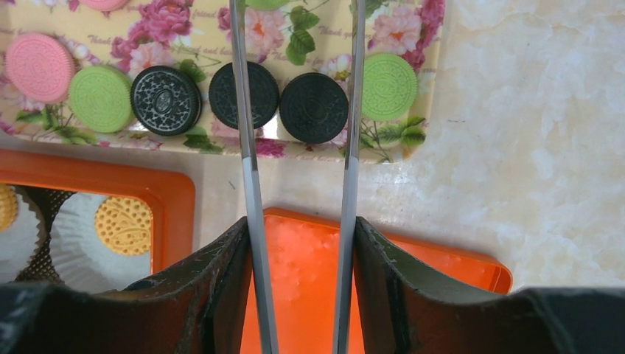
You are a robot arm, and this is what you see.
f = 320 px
Suppose a half-photo thumbnail must exclude the paper cup near [96, 271]. Which half, left or right, should it show? -> right
Is the part of the floral board near [161, 32] lost if only the right half of the frame is kept? -> yes
Which would be the incorrect pick if the instruction was 'take the one on the right in this view', the pink cookie near [40, 60] or the black cookie near [313, 103]? -> the pink cookie
Bucketing x into two bins where bin 0 is the right half, which does the pink cookie near [40, 60] fall in, column 0 or column 1? -> column 1
When swapping the paper cup near [96, 271] and the black cookie near [313, 103], which object travels toward the right of the frame: the black cookie near [313, 103] or the paper cup near [96, 271]? -> the paper cup
